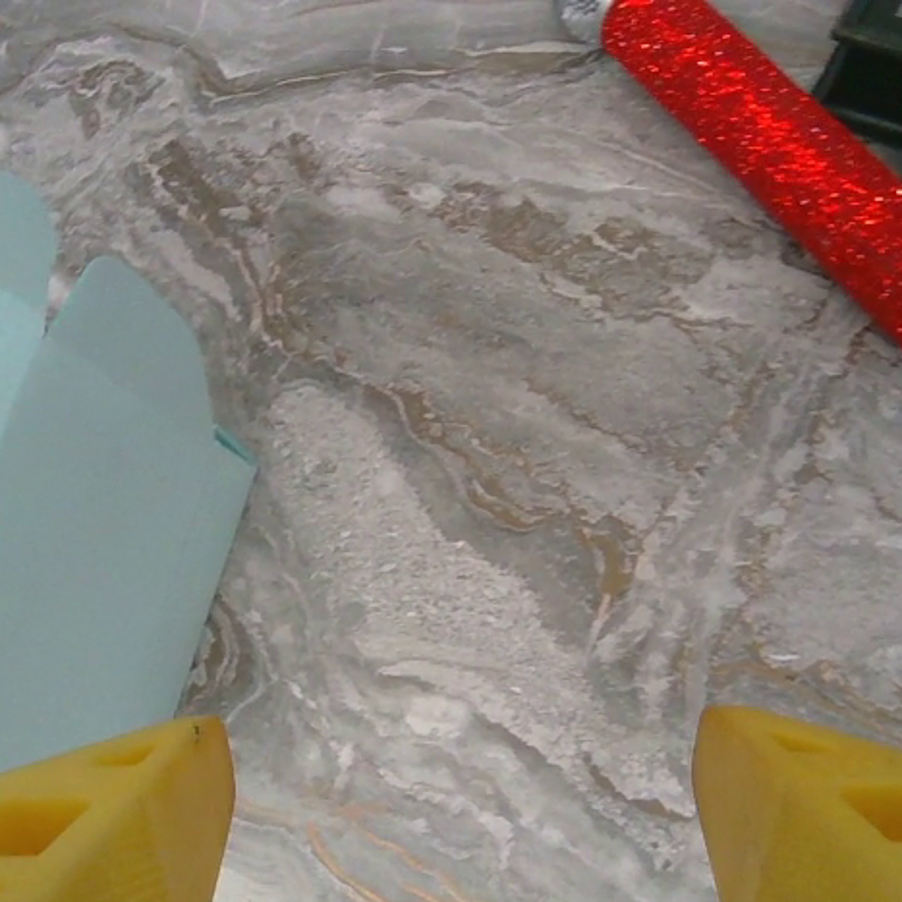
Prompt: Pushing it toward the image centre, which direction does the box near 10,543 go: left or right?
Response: right

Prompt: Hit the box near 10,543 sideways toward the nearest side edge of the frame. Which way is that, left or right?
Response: left

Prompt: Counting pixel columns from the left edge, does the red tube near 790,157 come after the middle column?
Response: yes

